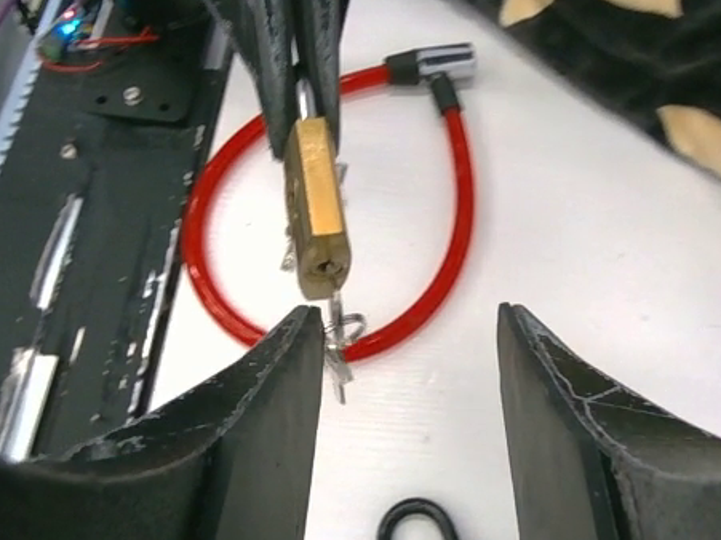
Are the camera and the spot at (95, 93) separated by more than 100 centimetres? Write 1 for yes and 0 for no. 0
Camera-to-spot at (191, 371) range, in centimeters? ~39.5 centimetres
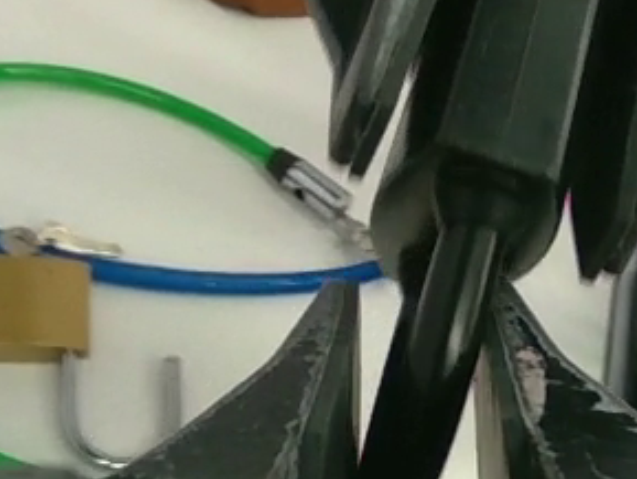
Are the camera and the spot at (400, 475) separated by more than 20 centimetres? Write 1 for yes and 0 for no. 0
Camera-to-spot at (38, 356) range, in centimeters? ~47.3 centimetres
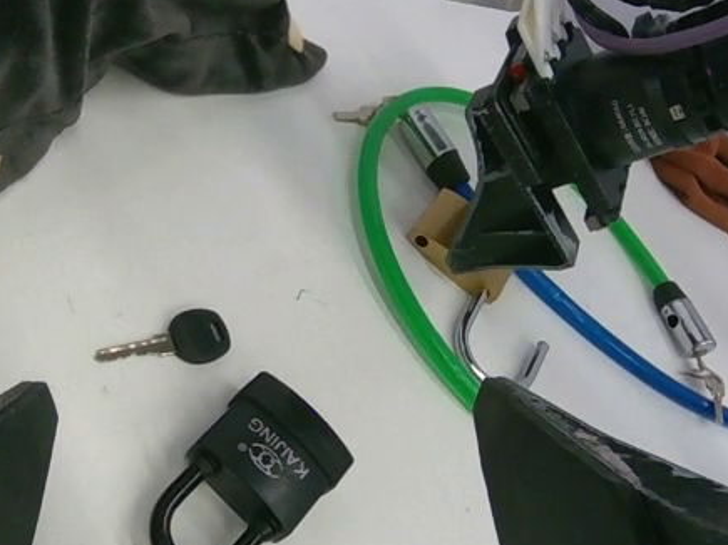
Are the camera and the spot at (608, 194) separated by more than 80 centimetres? Write 1 for yes and 0 for no. 0
Camera-to-spot at (554, 512) range, in centimeters? ~11.1 centimetres
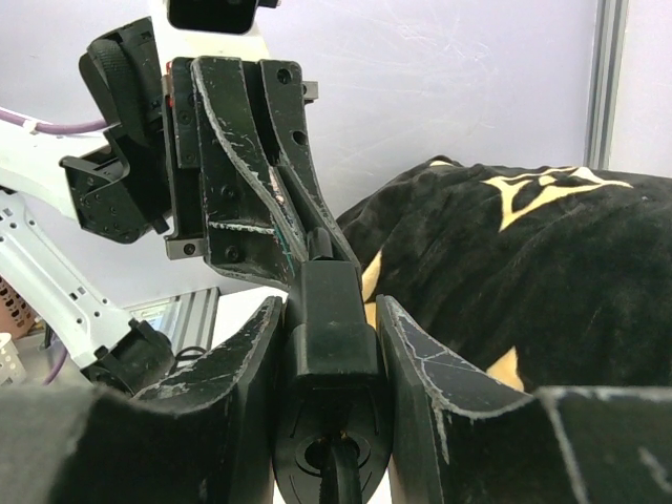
Are the camera and the spot at (435, 23) separated by more than 40 centimetres? Write 1 for yes and 0 for no. 1
Camera-to-spot at (142, 421) range, in centimeters? ~4.3 centimetres
